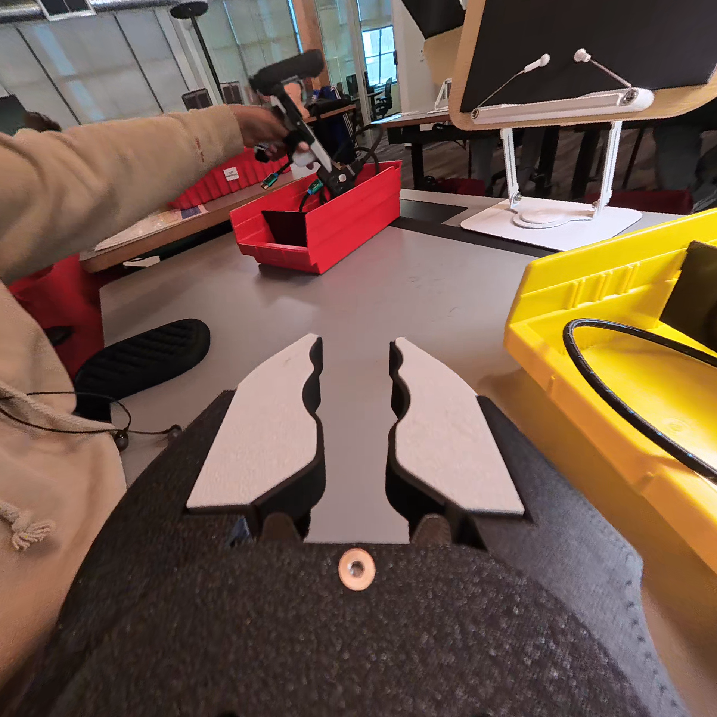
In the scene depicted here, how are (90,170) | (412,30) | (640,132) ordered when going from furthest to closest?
(412,30)
(640,132)
(90,170)

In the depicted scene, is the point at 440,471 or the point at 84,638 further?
the point at 440,471

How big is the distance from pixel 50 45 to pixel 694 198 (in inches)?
308.01

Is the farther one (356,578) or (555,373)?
(555,373)

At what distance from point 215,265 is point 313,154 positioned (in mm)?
311

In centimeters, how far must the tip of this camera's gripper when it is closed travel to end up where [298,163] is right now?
56.4

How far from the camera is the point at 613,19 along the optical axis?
1.051 ft

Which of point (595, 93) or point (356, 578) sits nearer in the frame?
point (356, 578)

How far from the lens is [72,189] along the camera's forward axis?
362 mm

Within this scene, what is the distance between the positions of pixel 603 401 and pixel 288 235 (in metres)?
0.58

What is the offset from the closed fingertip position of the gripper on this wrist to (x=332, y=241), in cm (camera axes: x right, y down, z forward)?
(-4.3, -19.1, 36.6)

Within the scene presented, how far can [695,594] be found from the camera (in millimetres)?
155

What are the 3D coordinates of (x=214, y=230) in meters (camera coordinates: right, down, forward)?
(-0.414, -0.367, 0.865)

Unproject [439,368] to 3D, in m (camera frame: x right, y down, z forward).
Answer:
(0.029, 0.003, 0.106)

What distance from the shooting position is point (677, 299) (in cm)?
26.0

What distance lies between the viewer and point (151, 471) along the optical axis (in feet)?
0.22

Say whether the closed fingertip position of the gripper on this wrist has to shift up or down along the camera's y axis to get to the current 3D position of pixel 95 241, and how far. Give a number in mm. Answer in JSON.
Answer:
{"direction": "up", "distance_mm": 152}

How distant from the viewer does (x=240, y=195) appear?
2.936ft

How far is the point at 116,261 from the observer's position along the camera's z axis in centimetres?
72.4

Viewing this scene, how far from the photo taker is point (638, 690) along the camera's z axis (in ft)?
0.14

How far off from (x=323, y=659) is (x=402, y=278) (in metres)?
0.46

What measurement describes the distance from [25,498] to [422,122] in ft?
7.57

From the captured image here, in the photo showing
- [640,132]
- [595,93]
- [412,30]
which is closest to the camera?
[595,93]

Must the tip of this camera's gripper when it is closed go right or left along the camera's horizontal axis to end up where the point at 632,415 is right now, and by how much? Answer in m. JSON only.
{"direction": "right", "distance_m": 0.147}

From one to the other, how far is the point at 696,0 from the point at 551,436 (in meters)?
0.42

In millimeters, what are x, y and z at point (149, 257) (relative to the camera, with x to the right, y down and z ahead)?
(-585, -282, 842)

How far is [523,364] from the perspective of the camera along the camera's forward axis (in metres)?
0.25
